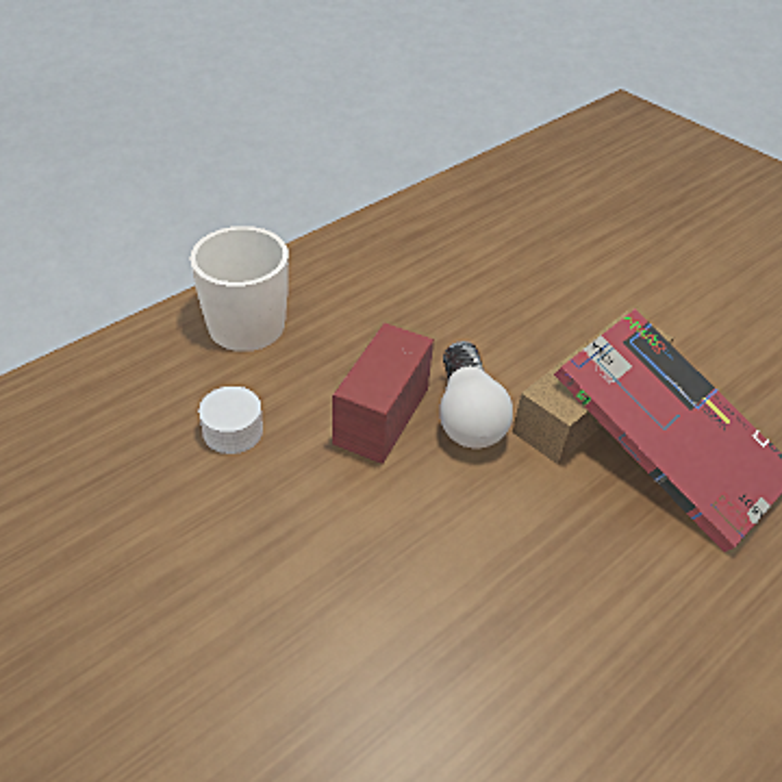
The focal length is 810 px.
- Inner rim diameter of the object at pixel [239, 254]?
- approximately 6.2 centimetres
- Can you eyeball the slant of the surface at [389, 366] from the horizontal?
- approximately 0°
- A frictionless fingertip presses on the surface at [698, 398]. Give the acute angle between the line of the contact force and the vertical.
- approximately 20°
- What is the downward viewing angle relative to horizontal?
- approximately 46°
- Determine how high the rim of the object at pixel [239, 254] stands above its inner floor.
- approximately 5.8 centimetres
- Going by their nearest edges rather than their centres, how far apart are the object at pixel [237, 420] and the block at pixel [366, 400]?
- approximately 4.9 centimetres
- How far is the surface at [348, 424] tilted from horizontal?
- approximately 90°
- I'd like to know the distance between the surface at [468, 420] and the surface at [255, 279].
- approximately 21.5 centimetres
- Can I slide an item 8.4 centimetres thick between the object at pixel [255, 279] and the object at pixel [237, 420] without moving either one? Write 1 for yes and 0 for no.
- 0
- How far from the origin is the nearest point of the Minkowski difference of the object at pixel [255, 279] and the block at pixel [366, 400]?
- approximately 8.0 centimetres
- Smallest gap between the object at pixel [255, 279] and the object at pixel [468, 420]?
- approximately 12.3 centimetres
